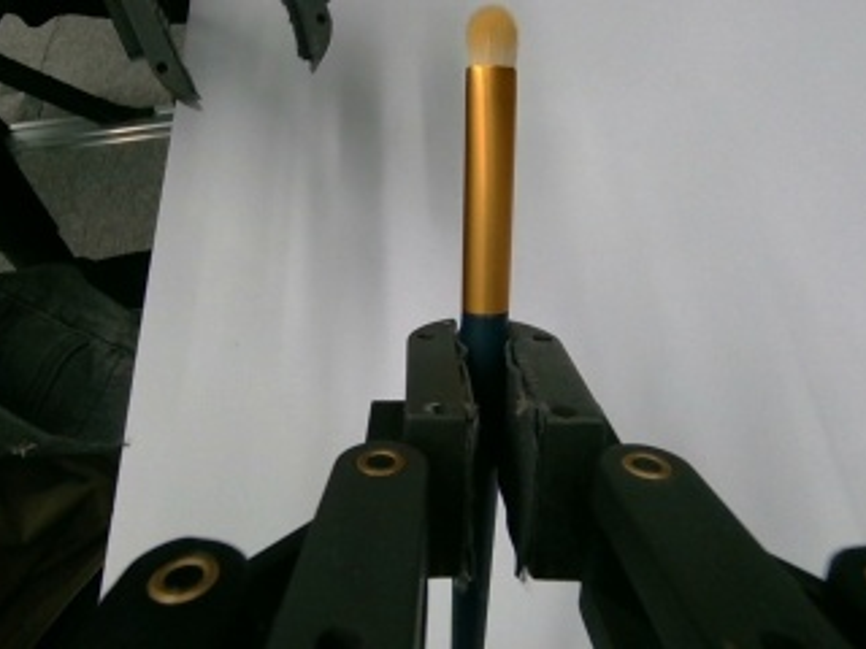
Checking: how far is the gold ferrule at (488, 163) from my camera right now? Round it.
Estimated at 9 centimeters.
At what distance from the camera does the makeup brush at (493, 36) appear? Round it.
Roughly 9 centimeters from the viewpoint.
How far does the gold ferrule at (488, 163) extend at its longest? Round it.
around 4 centimeters
